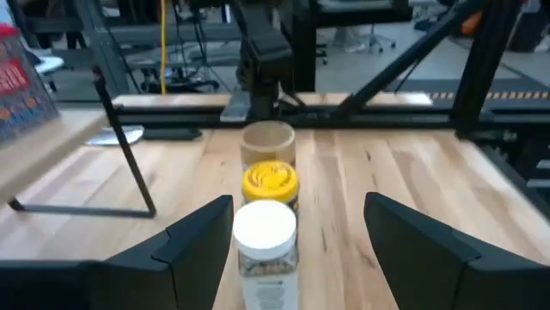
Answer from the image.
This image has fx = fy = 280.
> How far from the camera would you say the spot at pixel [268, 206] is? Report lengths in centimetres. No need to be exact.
approx. 22 cm
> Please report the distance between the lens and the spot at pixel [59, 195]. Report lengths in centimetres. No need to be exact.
approx. 41 cm
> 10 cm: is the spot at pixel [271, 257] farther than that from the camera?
yep
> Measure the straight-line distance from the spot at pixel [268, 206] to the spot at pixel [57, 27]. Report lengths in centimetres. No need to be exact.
approx. 368 cm
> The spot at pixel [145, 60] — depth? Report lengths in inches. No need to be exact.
approx. 90 in
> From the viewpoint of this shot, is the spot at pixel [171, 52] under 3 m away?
yep
